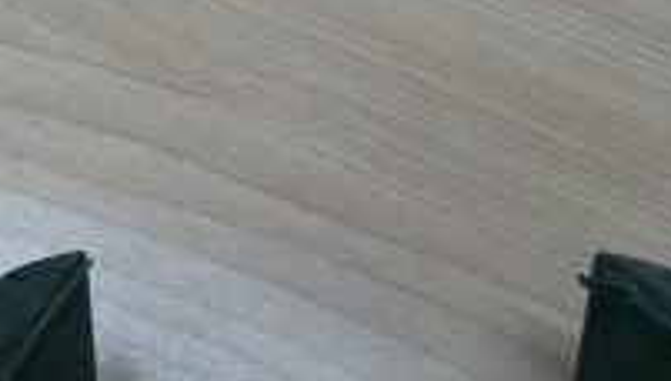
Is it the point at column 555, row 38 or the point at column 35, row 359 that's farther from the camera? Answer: The point at column 555, row 38
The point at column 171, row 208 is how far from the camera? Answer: About 120 millimetres
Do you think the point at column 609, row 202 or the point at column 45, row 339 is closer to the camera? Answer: The point at column 45, row 339
